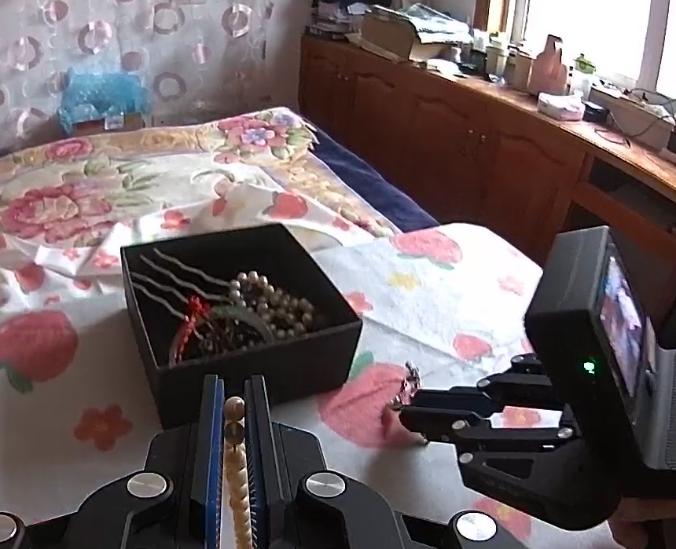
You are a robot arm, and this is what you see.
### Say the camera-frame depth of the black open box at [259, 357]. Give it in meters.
Around 0.266 m

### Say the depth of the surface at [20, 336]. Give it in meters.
Around 0.302 m

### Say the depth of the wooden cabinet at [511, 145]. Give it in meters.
Around 1.448 m

